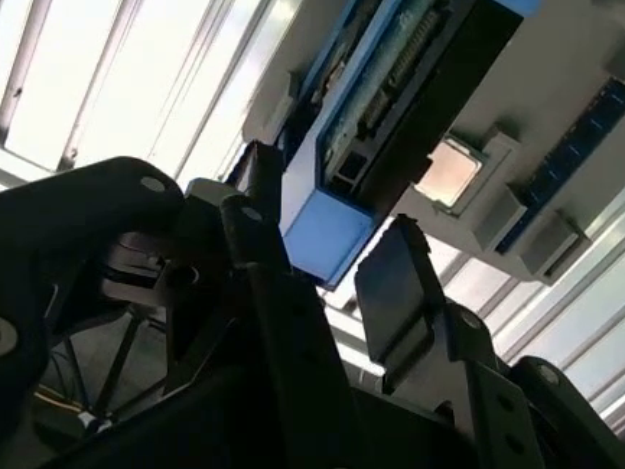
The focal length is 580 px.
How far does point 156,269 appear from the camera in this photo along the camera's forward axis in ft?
0.338

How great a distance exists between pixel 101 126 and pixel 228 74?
0.263ft

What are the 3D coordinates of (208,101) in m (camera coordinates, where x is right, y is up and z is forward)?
(-0.057, 0.073, 0.316)

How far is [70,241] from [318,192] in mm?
89

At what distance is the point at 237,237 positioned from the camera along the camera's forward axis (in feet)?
0.344

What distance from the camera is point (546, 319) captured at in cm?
39.8

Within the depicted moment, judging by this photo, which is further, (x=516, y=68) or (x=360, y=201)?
(x=516, y=68)

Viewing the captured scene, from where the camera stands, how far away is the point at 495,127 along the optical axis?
31.0 centimetres

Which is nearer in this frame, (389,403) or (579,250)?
(389,403)

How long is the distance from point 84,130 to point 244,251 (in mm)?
261

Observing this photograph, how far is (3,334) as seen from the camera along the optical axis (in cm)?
6.5

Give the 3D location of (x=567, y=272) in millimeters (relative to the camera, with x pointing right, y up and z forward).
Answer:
(164, -24, 373)

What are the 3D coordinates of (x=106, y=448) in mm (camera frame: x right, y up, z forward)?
(-23, -24, 62)

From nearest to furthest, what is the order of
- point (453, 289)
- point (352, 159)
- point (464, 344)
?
point (464, 344) < point (352, 159) < point (453, 289)

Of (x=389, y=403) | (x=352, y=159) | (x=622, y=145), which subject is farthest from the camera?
(x=622, y=145)

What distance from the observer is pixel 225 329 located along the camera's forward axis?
0.303 ft

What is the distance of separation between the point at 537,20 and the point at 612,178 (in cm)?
10.6

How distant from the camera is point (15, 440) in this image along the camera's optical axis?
63 millimetres

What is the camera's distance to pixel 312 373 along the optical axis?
0.257 ft

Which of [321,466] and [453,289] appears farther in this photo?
[453,289]

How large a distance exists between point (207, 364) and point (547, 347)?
1.199 feet

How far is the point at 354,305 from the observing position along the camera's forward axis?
0.392 metres

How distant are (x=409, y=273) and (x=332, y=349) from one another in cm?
5.5
